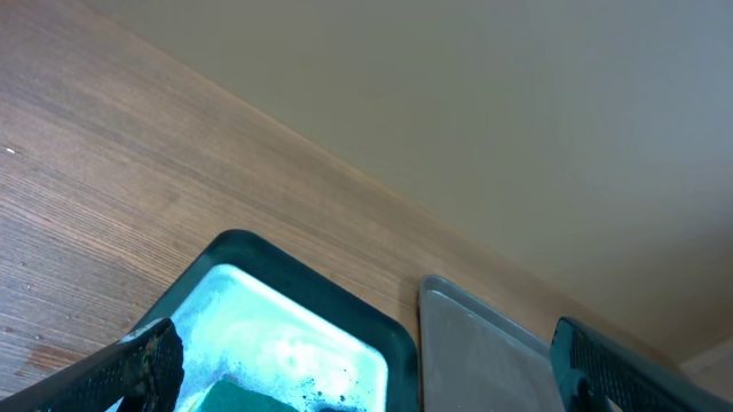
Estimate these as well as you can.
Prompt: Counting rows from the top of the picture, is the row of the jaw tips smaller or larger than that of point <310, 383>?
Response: smaller

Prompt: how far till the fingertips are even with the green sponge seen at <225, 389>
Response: 6.6 cm

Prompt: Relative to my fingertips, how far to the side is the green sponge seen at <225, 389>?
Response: 7.7 cm to the left

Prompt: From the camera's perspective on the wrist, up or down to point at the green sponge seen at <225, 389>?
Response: down

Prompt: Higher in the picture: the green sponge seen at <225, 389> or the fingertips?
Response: the fingertips

